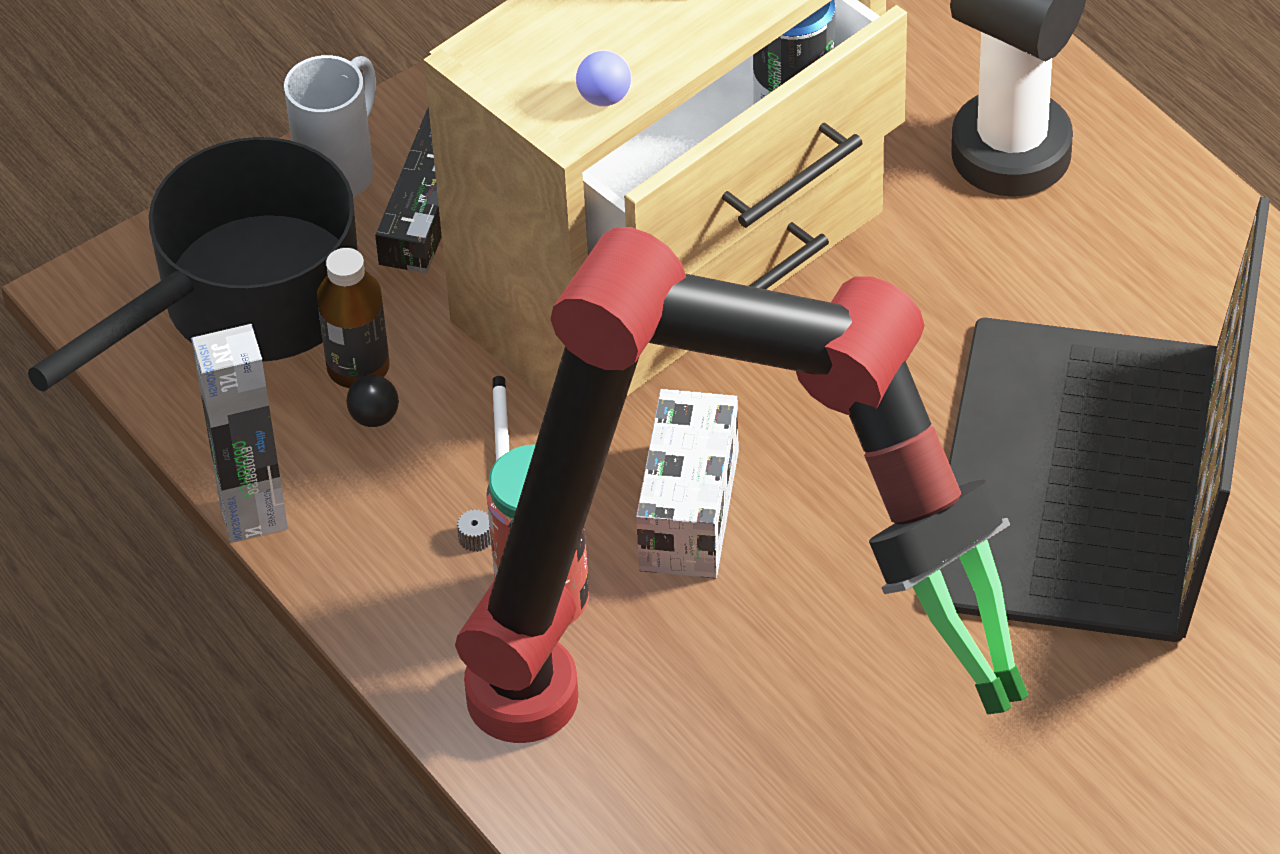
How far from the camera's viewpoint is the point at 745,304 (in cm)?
289.2

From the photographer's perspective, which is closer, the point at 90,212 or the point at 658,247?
the point at 658,247

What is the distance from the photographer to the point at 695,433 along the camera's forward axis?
338.1 cm

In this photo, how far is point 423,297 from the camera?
3.578 m

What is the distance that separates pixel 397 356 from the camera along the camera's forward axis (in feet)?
11.603

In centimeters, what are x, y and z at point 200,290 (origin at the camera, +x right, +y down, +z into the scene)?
(-35.9, -11.2, 348.0)

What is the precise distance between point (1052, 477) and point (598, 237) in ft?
1.371

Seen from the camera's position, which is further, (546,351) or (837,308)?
(546,351)

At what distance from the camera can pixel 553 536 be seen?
3.078 meters

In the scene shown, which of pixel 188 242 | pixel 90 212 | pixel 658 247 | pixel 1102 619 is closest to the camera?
pixel 658 247

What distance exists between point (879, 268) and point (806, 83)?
0.302 metres

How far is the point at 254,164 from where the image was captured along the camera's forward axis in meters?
3.592

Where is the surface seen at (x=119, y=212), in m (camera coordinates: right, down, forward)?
(-0.605, -0.249, 4.948)

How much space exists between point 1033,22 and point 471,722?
739mm

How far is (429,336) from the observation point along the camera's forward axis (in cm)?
355.0

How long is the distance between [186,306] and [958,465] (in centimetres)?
64.9

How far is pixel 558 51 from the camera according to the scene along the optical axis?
3.323m

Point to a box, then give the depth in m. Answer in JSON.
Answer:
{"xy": [240, 432], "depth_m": 3.318}
